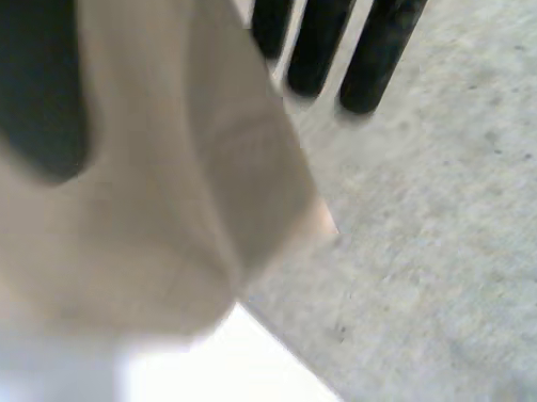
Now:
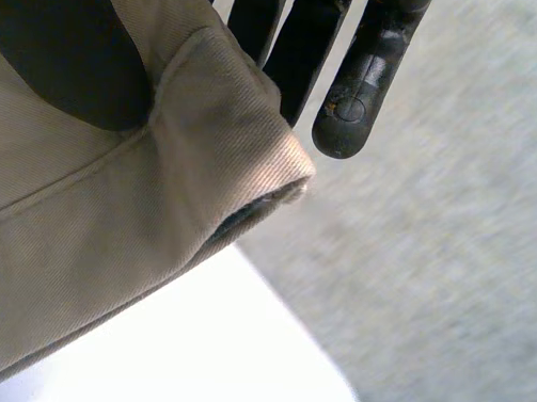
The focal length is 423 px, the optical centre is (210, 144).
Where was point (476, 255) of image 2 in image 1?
out of view
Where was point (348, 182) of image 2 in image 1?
[509, 318]
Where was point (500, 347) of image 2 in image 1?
out of view
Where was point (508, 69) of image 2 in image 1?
out of view
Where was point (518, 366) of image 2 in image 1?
out of view
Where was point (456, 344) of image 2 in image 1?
out of view
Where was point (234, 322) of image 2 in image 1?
out of view
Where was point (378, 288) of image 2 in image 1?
out of view
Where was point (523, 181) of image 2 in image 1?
out of view
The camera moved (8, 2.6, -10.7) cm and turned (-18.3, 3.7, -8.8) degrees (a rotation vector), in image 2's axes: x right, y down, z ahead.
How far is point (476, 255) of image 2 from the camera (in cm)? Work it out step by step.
Match in image 1: out of view, so can't triangulate
Depth by eye ≈ 63.1 cm
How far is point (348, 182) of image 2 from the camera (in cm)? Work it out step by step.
Match in image 1: (509, 318)
Lens distortion: small
Corrected for the turn = (509, 318) rotated by (18.3, -3.7, 8.8) degrees = (431, 206)
Disparity in x = 431 - 348 = 83 px
Pixels from centre = 431 - 210 = 221 px
Depth = (focal length · move right - pixels from centre · move ahead) / disparity = (423 · 8 - 221 · (-10.7)) / 83 = (3384 - (-2364.7)) / 83 = 5748.7 / 83 = 69.3 cm
